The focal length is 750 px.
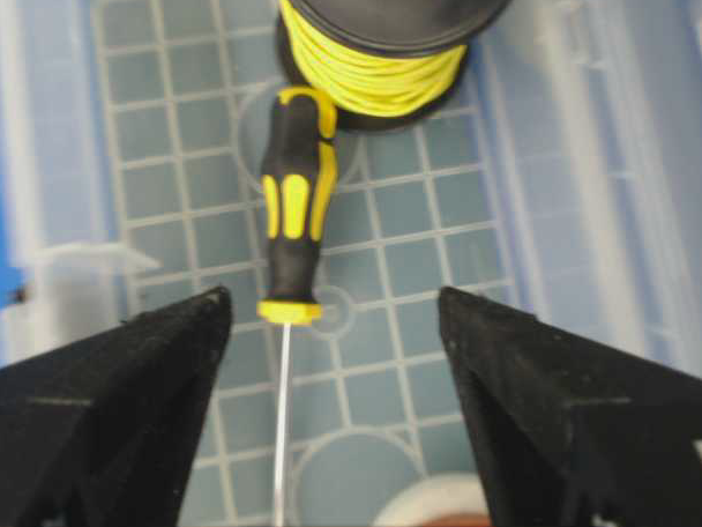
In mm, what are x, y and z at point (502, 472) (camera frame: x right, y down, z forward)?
(24, 33, 120)

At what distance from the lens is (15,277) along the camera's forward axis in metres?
0.30

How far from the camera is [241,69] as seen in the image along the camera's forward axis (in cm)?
31.8

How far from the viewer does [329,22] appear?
0.762 feet

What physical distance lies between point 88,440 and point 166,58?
0.26 m

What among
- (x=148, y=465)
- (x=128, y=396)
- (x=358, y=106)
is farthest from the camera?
(x=358, y=106)

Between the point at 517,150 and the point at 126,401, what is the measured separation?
25.1cm

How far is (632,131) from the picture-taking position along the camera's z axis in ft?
0.82

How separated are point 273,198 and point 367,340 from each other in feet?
0.23

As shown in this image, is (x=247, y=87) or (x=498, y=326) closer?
(x=498, y=326)

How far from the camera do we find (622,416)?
0.276ft

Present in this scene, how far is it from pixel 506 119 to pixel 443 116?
27 mm

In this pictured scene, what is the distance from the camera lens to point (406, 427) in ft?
0.99

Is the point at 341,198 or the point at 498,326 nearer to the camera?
the point at 498,326

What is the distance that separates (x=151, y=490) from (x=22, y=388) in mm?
33

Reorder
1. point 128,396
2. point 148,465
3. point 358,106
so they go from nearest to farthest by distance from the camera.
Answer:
point 128,396 < point 148,465 < point 358,106

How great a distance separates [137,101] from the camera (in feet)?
1.04

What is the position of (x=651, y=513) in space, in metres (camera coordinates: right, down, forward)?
(0.031, 0.026, 0.077)

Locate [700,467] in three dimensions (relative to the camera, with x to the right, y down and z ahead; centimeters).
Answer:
(3.6, 2.1, 7.8)

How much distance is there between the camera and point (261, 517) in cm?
29.7

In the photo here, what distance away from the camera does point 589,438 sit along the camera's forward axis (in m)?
0.08

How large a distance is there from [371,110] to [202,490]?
0.17 metres
